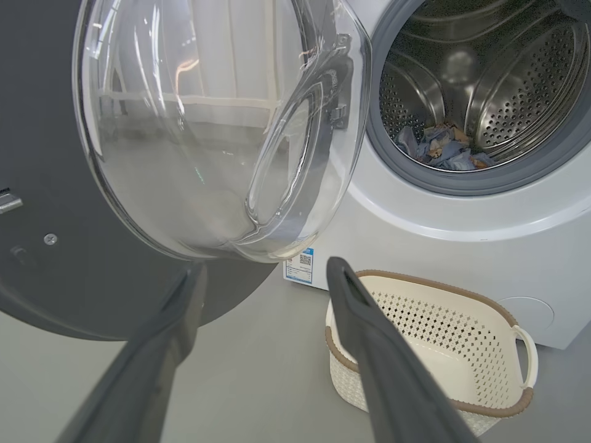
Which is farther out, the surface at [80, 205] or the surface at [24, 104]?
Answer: The surface at [80, 205] is further.
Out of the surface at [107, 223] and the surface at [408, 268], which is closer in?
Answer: the surface at [107, 223]
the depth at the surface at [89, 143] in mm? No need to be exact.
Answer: Roughly 162 mm.
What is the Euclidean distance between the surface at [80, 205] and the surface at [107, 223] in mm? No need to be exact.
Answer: 20 mm or so.
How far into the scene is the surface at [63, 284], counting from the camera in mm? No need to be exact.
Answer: That's 176 mm.
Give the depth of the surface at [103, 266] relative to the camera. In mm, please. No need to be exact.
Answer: About 192 mm.
